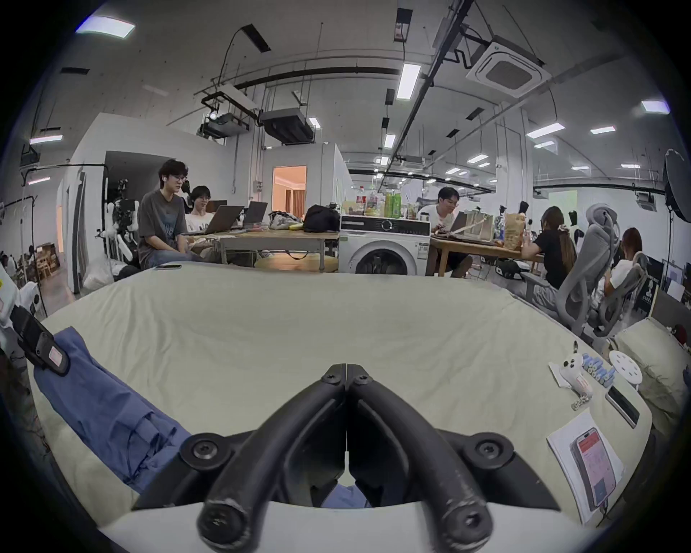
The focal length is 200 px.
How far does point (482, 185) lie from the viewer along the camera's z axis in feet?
21.931

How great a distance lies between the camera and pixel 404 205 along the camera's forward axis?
123.0 cm

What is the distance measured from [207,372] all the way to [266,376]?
11.5 centimetres

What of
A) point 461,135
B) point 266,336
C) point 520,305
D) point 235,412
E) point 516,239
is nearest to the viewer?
point 235,412

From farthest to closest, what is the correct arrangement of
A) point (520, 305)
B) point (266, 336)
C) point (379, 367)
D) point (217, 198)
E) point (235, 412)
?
point (217, 198) > point (520, 305) > point (266, 336) > point (379, 367) > point (235, 412)

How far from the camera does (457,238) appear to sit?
1222 millimetres

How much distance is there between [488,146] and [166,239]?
27.808 feet

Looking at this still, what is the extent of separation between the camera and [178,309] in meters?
0.485

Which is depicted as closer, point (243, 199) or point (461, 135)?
point (243, 199)

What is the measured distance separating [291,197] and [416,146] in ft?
18.180

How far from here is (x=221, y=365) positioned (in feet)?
1.040

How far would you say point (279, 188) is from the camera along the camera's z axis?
6.238 m

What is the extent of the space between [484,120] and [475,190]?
2987 mm

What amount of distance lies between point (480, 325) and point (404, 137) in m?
7.050

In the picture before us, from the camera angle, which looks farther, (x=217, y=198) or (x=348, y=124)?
(x=348, y=124)

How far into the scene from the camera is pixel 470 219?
127.9 centimetres

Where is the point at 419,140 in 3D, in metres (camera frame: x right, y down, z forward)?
(3.072, -5.677, 6.971)

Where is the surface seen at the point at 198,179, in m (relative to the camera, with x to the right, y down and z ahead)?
(-3.730, -2.465, 3.929)

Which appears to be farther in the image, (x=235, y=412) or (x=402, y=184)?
(x=402, y=184)

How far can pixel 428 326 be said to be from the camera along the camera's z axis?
1.656 feet

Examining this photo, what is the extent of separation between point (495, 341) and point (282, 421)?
557mm

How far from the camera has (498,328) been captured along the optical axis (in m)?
0.476

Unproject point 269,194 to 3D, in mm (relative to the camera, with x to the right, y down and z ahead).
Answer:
(-2376, -2593, 5828)
